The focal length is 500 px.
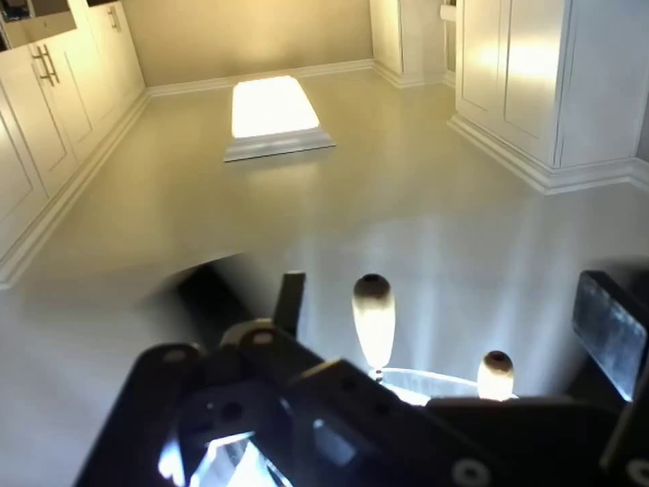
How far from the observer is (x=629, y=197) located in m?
1.589

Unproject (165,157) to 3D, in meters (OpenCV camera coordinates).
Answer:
(-0.795, -0.429, 2.538)

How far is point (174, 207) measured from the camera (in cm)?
196.4

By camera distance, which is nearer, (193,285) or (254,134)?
(193,285)

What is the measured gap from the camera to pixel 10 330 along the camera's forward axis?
1.333 m

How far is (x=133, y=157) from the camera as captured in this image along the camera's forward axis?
103.03 inches

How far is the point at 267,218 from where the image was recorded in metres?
1.782

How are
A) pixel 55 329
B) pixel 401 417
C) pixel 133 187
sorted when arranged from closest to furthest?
pixel 401 417, pixel 55 329, pixel 133 187

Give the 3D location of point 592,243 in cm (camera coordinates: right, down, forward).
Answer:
(76.4, 0.1, 137.3)

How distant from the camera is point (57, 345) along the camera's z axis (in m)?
1.252

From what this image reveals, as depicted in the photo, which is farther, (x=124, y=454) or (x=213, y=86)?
(x=213, y=86)

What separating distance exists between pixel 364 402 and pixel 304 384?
0.012 meters

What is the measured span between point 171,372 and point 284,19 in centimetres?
422.8

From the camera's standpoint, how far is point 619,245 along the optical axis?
134.8 centimetres

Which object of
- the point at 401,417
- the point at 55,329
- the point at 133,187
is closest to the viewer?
the point at 401,417

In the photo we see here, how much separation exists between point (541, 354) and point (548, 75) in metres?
1.021

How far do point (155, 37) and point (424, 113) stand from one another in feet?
7.451

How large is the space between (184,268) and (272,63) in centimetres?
296.2

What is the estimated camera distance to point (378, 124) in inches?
106.07

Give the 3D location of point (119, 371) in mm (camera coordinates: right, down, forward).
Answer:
(-456, 286, 1134)

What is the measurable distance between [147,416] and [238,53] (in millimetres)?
4227

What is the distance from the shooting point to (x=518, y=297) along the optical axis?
1196mm

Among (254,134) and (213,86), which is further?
(213,86)
